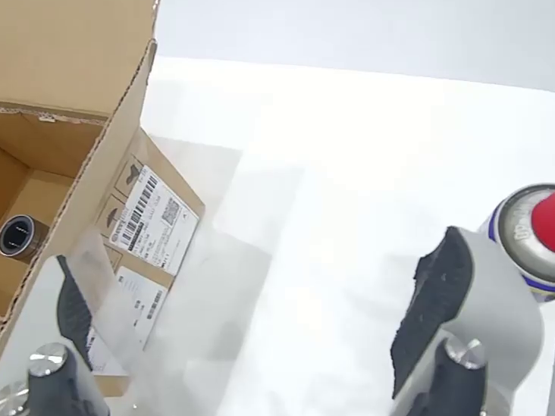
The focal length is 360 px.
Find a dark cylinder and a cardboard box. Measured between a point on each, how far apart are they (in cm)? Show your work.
Dark cylinder: pixel (21, 235), depth ≈ 41.1 cm
Cardboard box: pixel (28, 121), depth ≈ 36.9 cm
Gap across the image ≈ 12.3 cm
Depth gap = 41.1 - 36.9 = 4.2 cm
Total distance = √(gap across the image² + depth gap²) = √(12.3² + 4.2²) = 13.0 cm
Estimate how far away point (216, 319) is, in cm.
39.7
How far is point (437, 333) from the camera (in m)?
0.083
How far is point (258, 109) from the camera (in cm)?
48.8
